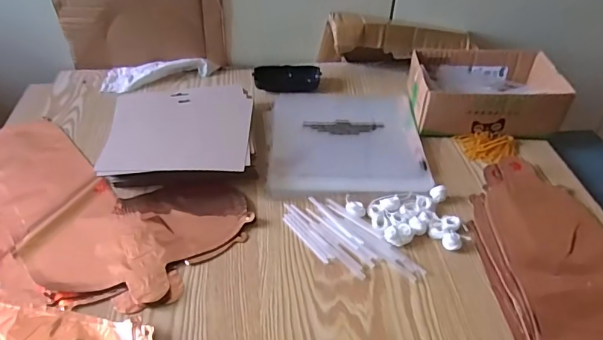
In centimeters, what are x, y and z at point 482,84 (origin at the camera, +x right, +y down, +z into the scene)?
(26.7, -12.6, 70.2)

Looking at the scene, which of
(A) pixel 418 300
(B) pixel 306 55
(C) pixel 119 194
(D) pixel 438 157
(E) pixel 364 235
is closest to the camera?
(A) pixel 418 300

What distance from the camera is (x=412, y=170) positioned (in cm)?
59.4

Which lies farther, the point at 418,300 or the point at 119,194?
the point at 119,194

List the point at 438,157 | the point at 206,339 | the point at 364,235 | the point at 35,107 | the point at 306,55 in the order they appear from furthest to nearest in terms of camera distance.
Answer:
the point at 306,55
the point at 35,107
the point at 438,157
the point at 364,235
the point at 206,339

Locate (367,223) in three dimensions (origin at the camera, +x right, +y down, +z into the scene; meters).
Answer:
(0.075, 0.062, 0.522)

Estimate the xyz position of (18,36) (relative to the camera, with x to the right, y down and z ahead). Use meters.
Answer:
(-0.683, -0.324, 0.996)

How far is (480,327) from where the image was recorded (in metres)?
0.438

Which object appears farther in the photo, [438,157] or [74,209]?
[438,157]

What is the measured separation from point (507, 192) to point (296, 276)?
0.934ft

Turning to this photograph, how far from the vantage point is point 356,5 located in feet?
2.568

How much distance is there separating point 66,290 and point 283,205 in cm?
26.6

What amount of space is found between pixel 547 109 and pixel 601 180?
0.414ft

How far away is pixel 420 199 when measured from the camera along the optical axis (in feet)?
1.797

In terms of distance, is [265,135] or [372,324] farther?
[265,135]

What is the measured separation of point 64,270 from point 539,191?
22.40 inches

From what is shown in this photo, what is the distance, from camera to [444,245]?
50.4 centimetres

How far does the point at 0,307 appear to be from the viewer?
1.377 feet

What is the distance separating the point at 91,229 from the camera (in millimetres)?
501

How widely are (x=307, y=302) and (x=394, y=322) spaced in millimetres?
85

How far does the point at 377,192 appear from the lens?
0.571 metres

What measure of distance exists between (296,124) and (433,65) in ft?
0.764

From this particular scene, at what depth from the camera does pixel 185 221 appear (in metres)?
0.519
